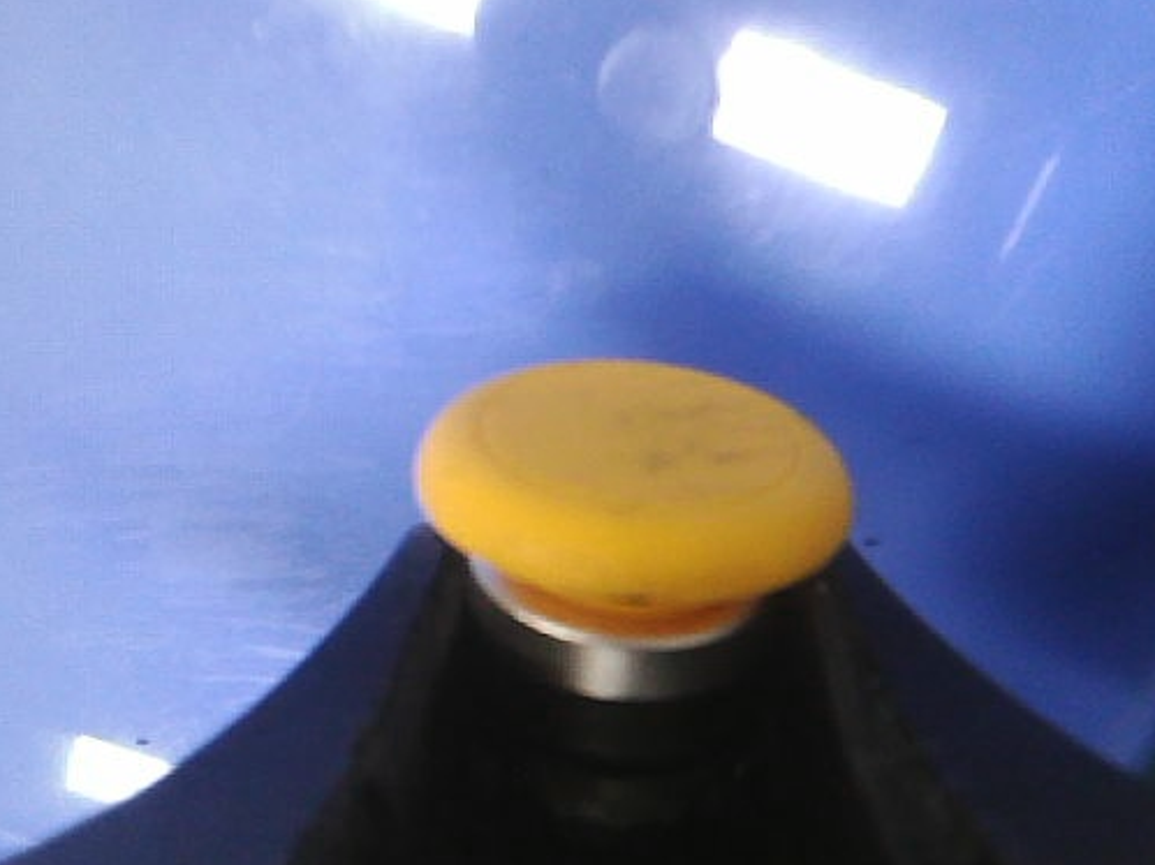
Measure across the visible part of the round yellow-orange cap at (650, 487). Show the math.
Real size ≈ 3.9 cm
Opposite edges: (416, 471), (850, 502)
Size in the image = √((850 − 416)² + (502 − 471)²) = 435 px
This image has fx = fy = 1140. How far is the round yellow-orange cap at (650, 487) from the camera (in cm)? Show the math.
Depth = focal length × real size / size in the image = 1140 × 3.9 / 435 = 10.2 cm
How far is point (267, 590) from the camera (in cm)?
16.2
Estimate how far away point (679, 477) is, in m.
0.100
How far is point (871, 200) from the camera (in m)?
0.145
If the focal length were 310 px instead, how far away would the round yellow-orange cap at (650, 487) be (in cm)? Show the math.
Depth = focal length × real size / size in the image = 310 × 3.9 / 435 = 2.8 cm
